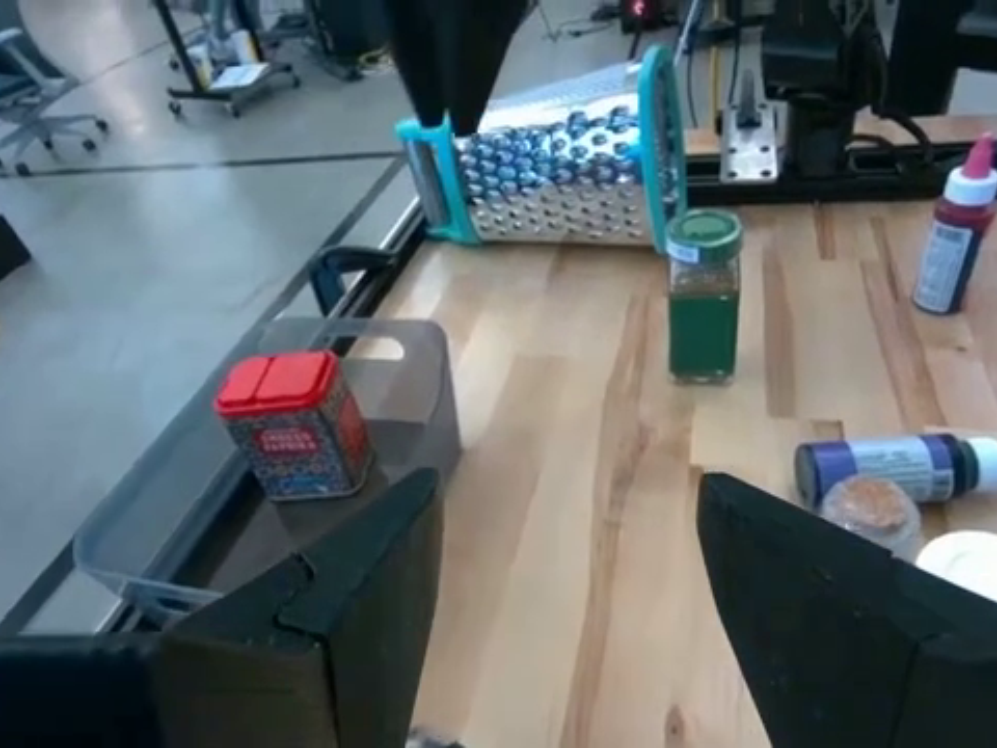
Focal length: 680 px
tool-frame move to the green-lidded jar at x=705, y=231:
102 mm right; 3 mm up; 302 mm forward
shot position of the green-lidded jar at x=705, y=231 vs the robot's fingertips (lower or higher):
Higher
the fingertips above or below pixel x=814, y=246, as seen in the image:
Below
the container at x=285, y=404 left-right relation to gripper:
Left
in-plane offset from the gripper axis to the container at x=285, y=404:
135 mm left; 83 mm down
